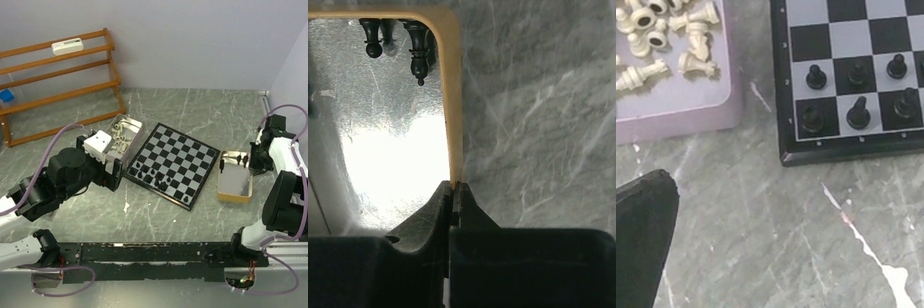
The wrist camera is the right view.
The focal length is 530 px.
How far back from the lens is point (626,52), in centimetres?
44.3 cm
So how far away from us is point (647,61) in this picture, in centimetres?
44.0 cm
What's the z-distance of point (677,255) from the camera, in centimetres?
39.8 cm
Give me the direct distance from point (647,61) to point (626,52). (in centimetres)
1.9 cm
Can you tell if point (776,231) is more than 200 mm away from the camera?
Yep
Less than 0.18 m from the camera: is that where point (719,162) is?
Nope
